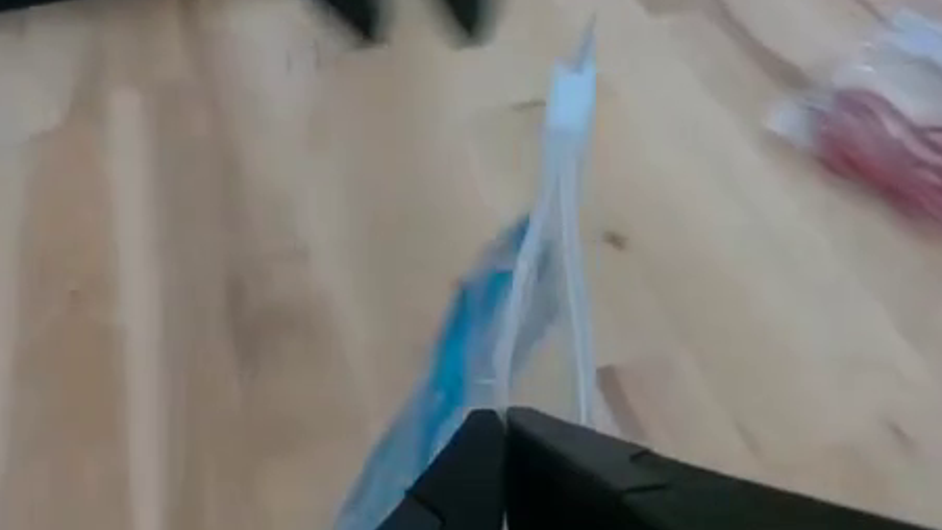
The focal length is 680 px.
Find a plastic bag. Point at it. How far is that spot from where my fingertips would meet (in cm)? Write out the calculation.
Where the fingertips would meet: pixel (499, 435), depth ~ 10.9 cm
Plastic bag: pixel (534, 368), depth ~ 27.1 cm
Ahead = object depth - fingertip depth = 27.1 - 10.9 = 16.2 cm
Right of the fingertips ~ 3.0 cm
Down from the fingertips ~ 0.1 cm
Straight-line distance = sqrt(ahead**2 + right**2 + down**2) = sqrt(16.2**2 + 3.0**2 + 0.1**2) = 16.5 cm
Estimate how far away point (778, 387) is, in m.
0.26
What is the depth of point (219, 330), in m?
0.28
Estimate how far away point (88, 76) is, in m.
0.37
